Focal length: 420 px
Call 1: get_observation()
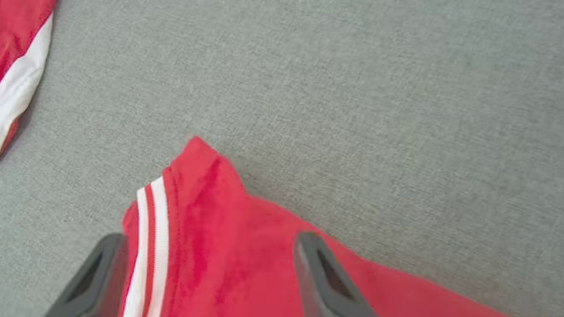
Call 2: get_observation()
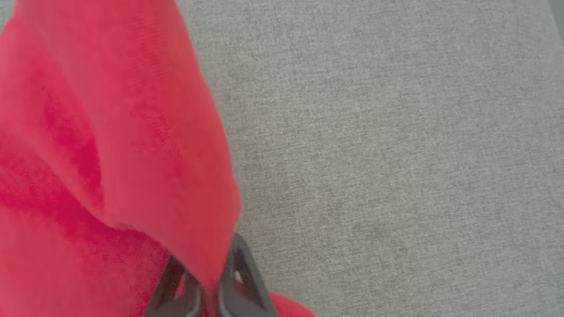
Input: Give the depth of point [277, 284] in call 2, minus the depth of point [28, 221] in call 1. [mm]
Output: -92
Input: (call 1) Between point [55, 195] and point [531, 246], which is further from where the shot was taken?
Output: point [55, 195]
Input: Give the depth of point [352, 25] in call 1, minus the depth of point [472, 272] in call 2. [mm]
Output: 58
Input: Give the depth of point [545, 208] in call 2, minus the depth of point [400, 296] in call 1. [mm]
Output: 49
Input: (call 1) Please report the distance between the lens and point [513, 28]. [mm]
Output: 228
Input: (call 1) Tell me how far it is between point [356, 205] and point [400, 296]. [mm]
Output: 52
